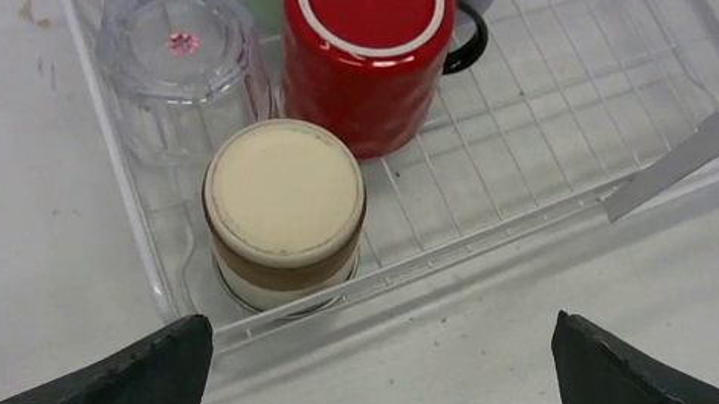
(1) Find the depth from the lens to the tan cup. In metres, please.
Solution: The camera is 0.24 metres from the tan cup.
